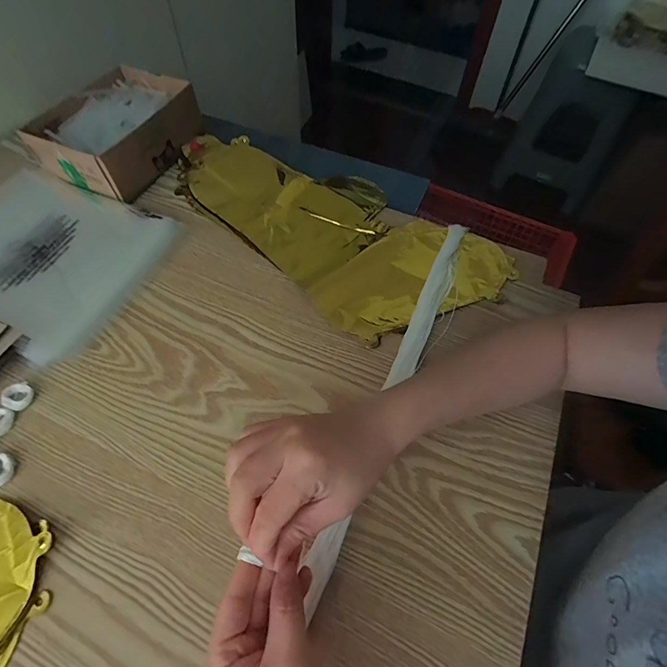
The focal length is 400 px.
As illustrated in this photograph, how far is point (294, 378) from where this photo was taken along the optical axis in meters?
0.386

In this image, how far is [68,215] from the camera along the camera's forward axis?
488 millimetres

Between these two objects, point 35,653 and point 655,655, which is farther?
point 35,653

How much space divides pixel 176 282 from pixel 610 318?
42.2cm

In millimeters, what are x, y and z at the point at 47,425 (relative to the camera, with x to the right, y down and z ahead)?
(-258, 83, 358)

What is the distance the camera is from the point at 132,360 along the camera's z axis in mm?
394

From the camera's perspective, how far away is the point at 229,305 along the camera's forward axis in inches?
17.07

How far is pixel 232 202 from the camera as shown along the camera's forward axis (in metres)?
0.519

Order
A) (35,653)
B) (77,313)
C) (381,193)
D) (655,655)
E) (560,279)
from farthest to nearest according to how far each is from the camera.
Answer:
(560,279), (381,193), (77,313), (35,653), (655,655)

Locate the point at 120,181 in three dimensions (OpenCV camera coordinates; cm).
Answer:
(-26.0, -18.7, 48.6)

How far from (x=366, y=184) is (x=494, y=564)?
1.563ft

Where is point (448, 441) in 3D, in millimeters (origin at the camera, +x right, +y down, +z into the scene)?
(105, 98, 360)

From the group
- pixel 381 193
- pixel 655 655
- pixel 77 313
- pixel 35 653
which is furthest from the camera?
pixel 381 193

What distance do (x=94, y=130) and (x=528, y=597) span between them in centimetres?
69.2

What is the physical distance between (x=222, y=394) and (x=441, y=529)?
0.739 ft

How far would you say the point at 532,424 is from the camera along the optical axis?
371mm

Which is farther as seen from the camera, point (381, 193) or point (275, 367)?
point (381, 193)

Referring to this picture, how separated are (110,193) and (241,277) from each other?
0.688 ft

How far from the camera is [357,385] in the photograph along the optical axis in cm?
38.7

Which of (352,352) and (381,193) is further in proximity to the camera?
(381,193)

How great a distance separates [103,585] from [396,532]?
0.224m

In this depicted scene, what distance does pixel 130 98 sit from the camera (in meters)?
0.540

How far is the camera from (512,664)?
0.277 meters
